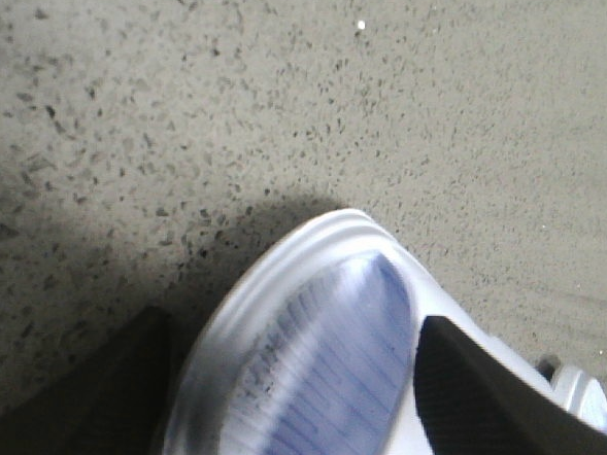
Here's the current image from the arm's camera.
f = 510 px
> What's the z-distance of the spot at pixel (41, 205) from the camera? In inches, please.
About 4.0 inches from the camera.
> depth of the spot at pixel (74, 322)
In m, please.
Roughly 0.110 meters.
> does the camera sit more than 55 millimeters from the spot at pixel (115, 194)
Yes
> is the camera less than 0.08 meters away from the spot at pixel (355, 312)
No
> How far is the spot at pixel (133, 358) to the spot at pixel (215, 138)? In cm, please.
Roughly 6.1 centimeters in a straight line.
